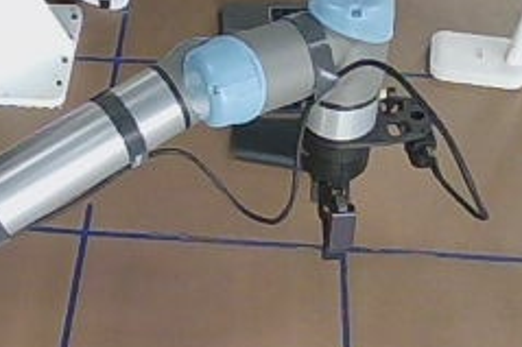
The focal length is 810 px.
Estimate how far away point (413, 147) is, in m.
0.828
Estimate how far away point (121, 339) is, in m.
1.149
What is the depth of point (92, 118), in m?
0.794
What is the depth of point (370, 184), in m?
1.312
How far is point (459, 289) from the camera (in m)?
1.198
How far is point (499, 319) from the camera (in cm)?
117.0
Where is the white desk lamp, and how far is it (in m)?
(451, 55), 1.458 m
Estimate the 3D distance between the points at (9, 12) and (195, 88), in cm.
74.8
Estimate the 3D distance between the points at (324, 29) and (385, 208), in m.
0.617
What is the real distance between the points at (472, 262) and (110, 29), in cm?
79.4
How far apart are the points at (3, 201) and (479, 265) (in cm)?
76.4
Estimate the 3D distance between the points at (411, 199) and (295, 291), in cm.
26.6
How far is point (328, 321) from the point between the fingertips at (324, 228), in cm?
23.7
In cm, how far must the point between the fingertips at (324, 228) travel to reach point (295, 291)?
24.3
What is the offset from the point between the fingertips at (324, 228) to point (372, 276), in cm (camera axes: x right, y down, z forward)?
11.2, 6.1, 24.2
